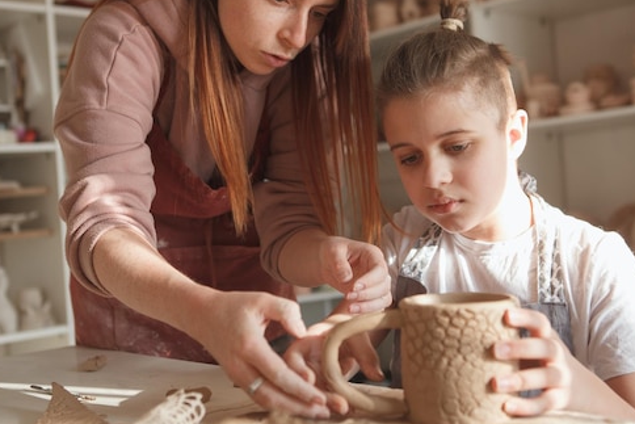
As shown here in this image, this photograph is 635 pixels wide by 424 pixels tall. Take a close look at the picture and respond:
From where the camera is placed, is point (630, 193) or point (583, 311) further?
point (630, 193)

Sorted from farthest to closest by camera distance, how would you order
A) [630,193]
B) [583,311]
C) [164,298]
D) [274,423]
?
[630,193] > [583,311] > [164,298] > [274,423]

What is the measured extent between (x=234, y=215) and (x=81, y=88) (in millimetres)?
330

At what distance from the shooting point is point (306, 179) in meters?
1.42

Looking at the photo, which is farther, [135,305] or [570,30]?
[570,30]

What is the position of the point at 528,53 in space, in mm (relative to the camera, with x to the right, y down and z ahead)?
(777, -586, 3062)

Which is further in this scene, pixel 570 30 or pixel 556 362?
pixel 570 30

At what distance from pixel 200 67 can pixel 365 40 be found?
26 cm

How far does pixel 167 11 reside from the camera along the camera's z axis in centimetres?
127

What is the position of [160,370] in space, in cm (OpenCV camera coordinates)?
(-22, 22, 118)

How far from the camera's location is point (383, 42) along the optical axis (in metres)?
3.41

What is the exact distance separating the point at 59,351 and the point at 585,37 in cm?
236

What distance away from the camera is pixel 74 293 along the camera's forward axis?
5.13 feet

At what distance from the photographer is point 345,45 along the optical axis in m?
1.33

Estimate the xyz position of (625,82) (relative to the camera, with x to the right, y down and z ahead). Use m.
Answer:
(1.10, -0.47, 2.97)

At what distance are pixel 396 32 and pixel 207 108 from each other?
2075 millimetres

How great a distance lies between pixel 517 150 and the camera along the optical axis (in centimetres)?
134

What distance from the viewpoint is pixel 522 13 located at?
3038mm

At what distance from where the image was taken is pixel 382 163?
10.9 ft

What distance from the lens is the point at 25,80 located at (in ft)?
10.5

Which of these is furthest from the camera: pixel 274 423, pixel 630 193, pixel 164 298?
pixel 630 193

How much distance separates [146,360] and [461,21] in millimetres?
729

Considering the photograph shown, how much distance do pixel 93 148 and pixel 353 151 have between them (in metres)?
0.44
